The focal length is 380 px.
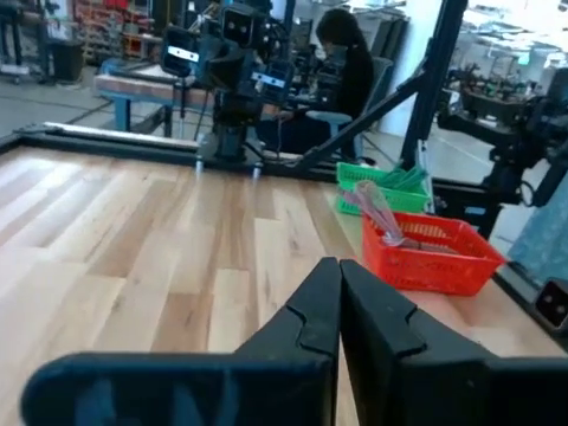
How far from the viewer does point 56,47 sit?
4616mm

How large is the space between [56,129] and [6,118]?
3506mm

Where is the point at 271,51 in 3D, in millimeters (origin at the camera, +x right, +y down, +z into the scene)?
(-18, -237, 565)

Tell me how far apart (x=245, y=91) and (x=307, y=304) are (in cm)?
51.4

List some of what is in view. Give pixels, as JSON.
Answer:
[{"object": "person", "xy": [343, 59]}]

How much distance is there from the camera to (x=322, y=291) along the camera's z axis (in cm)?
8.3

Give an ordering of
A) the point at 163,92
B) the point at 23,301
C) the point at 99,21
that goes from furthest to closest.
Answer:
the point at 99,21 > the point at 163,92 > the point at 23,301

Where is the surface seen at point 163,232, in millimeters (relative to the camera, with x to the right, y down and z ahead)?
(-152, 25, 494)

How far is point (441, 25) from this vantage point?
0.680 m

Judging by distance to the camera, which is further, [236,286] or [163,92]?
[163,92]

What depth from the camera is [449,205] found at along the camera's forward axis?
831mm

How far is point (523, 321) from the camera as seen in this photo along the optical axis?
42.0 centimetres

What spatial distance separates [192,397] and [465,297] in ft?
1.583

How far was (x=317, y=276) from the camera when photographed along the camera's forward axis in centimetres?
9.2

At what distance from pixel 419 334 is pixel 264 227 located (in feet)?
1.592

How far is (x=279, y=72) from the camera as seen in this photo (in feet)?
1.785

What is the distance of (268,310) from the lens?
37.8 centimetres

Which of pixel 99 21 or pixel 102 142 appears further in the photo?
pixel 99 21
